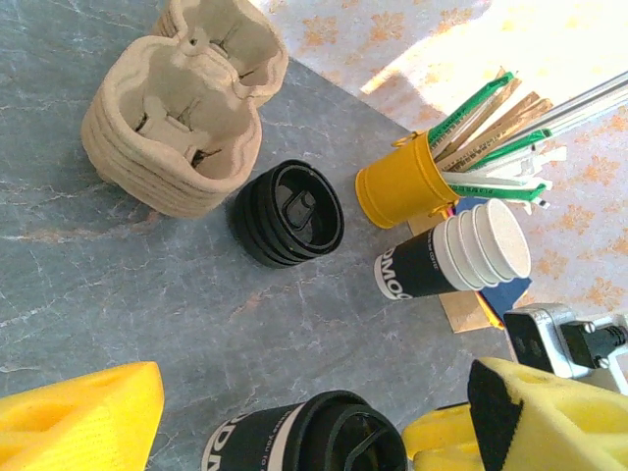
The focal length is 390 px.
fingertip-to-yellow holder at 399,186 distance: 0.412 meters.
